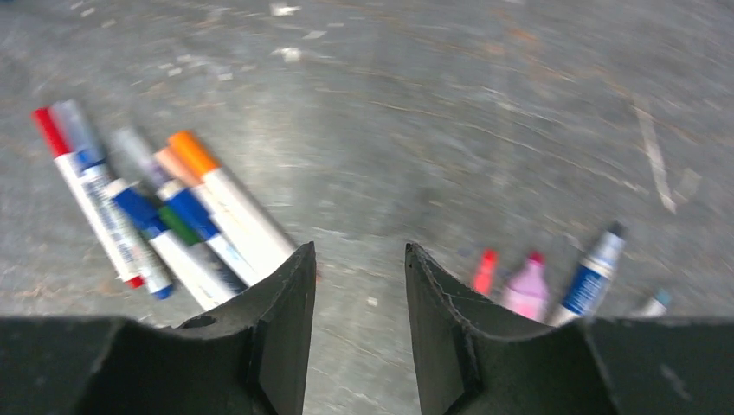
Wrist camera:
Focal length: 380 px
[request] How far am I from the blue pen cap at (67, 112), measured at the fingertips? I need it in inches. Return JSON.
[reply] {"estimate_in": 8.1}
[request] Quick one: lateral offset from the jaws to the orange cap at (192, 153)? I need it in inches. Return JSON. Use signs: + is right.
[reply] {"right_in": -4.0}
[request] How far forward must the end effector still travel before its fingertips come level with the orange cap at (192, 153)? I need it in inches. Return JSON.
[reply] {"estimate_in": 3.4}
